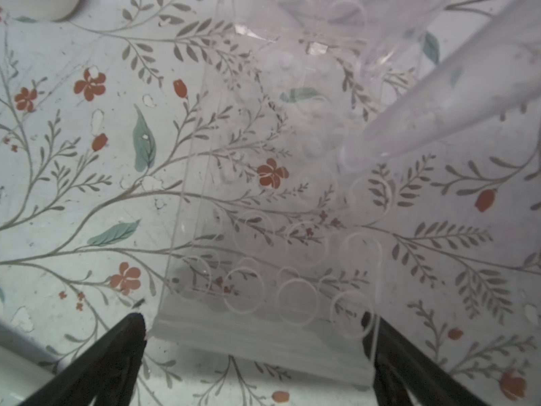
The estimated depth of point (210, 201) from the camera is 11.2 centimeters.
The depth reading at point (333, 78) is 11.4 centimeters.
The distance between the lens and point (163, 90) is 11.2 centimeters.
